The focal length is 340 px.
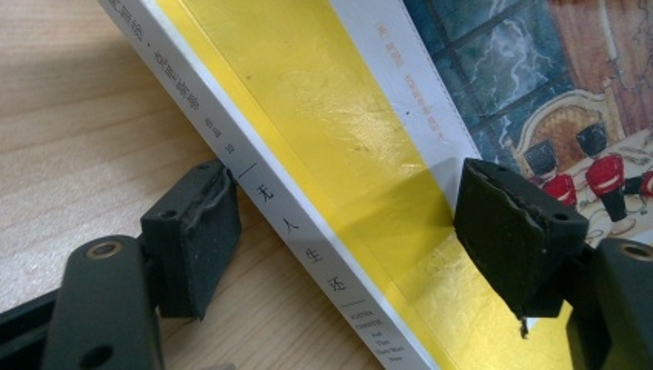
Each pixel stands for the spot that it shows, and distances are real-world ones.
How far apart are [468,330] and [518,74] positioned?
9.0cm

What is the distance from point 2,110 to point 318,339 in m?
0.114

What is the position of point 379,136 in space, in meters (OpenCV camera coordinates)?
(0.016, -0.015, 0.101)

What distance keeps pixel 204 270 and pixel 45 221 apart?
0.050m

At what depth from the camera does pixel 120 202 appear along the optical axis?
0.316 feet

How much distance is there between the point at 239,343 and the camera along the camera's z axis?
9.6 cm

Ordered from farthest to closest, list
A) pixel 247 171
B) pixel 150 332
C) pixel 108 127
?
pixel 108 127
pixel 247 171
pixel 150 332

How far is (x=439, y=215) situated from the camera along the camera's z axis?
10.4cm

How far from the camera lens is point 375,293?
0.269ft

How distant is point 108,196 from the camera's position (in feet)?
0.313

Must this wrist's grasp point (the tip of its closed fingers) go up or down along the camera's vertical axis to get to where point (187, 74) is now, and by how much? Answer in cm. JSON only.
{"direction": "up", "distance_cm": 2.1}

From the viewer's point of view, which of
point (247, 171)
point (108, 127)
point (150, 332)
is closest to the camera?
point (150, 332)

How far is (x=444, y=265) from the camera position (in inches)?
3.97

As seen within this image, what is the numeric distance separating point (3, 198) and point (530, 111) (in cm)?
15.9

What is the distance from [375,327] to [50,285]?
0.264 ft

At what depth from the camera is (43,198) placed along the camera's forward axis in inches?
3.43

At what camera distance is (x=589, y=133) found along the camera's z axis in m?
0.123

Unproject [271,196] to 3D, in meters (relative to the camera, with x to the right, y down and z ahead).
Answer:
(-0.013, 0.003, 0.082)

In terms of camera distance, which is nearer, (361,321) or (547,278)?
(547,278)

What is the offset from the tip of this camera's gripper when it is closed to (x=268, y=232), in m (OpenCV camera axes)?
(-0.025, 0.021, 0.010)

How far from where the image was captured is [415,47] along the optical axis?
10.8 centimetres

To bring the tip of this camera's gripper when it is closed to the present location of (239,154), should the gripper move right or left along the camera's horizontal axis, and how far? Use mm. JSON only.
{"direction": "left", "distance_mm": 26}

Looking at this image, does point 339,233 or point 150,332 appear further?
point 339,233

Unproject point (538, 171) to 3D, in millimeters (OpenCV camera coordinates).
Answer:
(77, -5, 121)

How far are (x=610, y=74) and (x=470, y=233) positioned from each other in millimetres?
84

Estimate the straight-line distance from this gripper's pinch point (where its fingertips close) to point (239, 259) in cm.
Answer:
4.4

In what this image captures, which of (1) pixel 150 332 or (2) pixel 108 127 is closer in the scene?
(1) pixel 150 332
